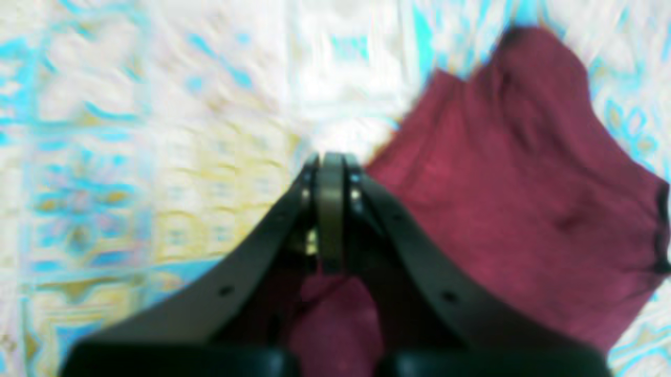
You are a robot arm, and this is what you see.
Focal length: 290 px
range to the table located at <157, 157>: 18.1 centimeters.
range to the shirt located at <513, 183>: 18.0 centimeters.
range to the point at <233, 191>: 17.9 centimeters.
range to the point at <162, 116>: 18.6 centimeters.
